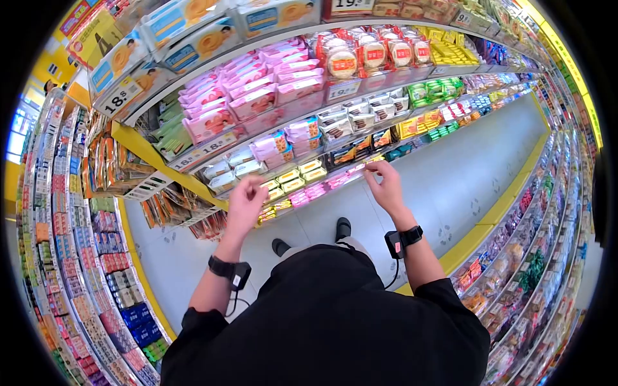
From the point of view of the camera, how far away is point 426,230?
1720 mm

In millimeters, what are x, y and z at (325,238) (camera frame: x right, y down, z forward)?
(149, 328, 1581)

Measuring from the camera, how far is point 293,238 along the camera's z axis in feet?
5.109

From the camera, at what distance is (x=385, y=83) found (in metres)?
0.491

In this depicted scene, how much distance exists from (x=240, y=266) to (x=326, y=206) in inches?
50.80

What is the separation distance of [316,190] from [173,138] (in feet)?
2.849

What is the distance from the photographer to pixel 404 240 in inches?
16.68

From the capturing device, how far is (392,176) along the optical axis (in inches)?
17.23

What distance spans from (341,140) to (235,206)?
1.497ft

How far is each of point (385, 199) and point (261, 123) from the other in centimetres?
34.4

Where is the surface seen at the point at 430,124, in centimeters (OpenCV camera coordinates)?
(76.8, -45.5, 99.2)

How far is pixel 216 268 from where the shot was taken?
0.378 m

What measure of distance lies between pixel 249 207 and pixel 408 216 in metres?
0.365

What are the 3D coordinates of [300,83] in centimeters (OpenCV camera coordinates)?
(-1.2, -24.0, 36.6)

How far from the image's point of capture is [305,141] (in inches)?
24.87

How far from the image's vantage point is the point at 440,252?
162.1 cm

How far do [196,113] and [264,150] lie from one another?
0.835ft

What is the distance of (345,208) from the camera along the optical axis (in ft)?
5.334
